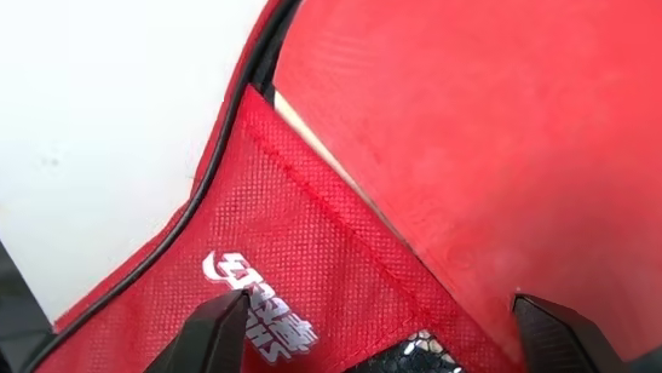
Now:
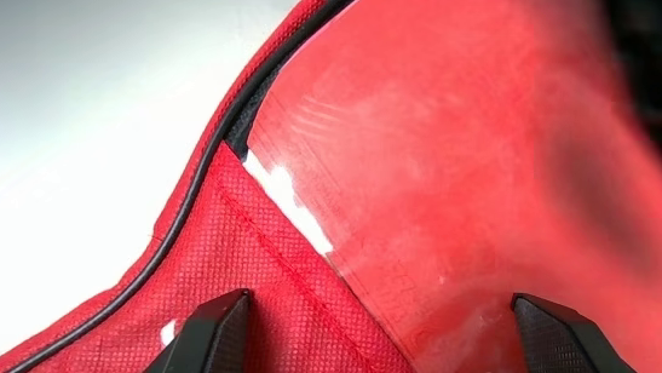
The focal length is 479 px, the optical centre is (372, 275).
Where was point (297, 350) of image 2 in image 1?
[332, 275]
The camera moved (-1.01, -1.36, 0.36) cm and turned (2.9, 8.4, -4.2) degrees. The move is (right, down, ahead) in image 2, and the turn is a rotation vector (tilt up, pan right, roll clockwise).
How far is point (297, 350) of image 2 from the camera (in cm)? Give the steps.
Match in image 1: (332, 275)
Lens distortion: small
With the camera's turn undone = (332, 275) rotated by (-2.9, -8.4, 4.2) degrees = (259, 294)
Shift in y = 294 − 350 = -56 px
Pixels from centre = 294 − 275 = 19 px
Depth = (focal length × move down − pixels from centre × move ahead) / shift = (479 × (-1.36) − 19 × 0.36) / (-56) = (-651.44 − 6.84) / (-56) = -658.28 / (-56) = 11.8 cm
